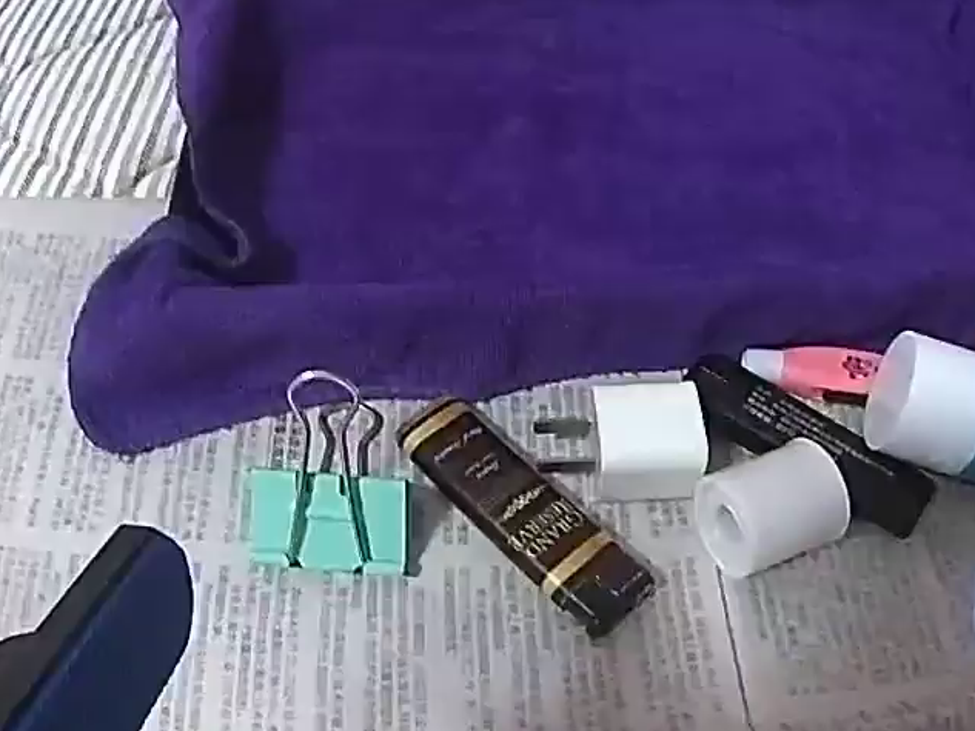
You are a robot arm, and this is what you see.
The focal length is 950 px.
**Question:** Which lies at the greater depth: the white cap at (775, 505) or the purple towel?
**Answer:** The purple towel is further.

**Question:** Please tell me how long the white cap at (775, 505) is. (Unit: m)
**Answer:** It comes to about 0.039 m.

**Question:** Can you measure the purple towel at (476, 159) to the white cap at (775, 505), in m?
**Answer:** Approximately 0.167 m.

